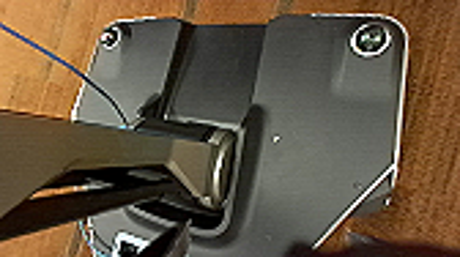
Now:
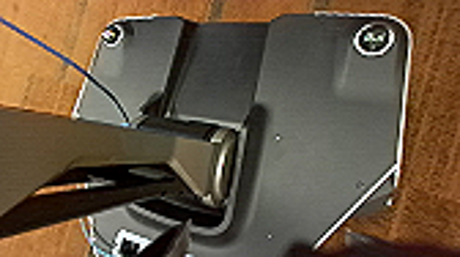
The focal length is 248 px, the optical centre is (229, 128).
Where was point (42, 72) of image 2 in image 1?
[28, 72]
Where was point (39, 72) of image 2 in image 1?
[25, 72]
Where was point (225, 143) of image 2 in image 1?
moved
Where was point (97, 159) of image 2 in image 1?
on the gripper
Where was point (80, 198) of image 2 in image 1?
on the gripper
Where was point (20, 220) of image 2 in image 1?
on the gripper
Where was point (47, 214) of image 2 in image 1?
on the gripper
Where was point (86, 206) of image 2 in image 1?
on the gripper
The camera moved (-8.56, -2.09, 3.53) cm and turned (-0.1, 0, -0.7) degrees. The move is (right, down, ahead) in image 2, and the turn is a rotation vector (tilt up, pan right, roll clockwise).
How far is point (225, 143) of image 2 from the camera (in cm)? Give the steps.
Match in image 1: it moved, so can't triangulate
Depth ≈ 36.4 cm
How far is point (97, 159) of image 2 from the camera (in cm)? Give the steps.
Match in image 1: it moves with the camera, so can't triangulate
Depth ≈ 18.0 cm
